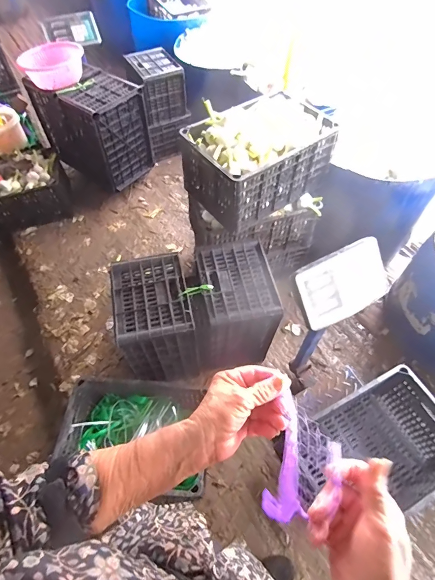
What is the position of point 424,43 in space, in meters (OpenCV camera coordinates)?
(0.885, -1.055, 1.448)

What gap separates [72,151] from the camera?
72.65 inches

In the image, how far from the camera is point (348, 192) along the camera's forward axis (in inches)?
49.07

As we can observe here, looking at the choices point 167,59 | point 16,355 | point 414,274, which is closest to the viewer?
point 414,274

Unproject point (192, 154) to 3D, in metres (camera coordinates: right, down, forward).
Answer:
(-0.080, -0.440, 1.112)

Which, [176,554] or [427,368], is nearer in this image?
[176,554]

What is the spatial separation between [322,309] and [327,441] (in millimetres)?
489

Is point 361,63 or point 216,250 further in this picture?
point 361,63

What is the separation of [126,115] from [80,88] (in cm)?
22.9

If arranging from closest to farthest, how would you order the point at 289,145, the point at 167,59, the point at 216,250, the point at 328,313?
the point at 328,313, the point at 289,145, the point at 216,250, the point at 167,59

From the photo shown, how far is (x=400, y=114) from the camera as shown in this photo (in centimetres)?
150.5

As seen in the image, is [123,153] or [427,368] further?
[123,153]

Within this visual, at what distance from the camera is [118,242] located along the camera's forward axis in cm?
170.8

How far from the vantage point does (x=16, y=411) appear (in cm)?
139.3

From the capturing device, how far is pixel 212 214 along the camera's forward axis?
1182mm

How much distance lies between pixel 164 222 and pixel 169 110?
646 millimetres

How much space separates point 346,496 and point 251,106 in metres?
1.09

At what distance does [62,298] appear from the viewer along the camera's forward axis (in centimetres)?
152.1

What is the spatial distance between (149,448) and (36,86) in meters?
1.75

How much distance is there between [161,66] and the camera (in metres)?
1.80

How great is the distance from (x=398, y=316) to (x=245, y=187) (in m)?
0.96

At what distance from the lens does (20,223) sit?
1702 mm

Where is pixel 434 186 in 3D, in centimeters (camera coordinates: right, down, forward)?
(80.6, -38.5, 127.9)
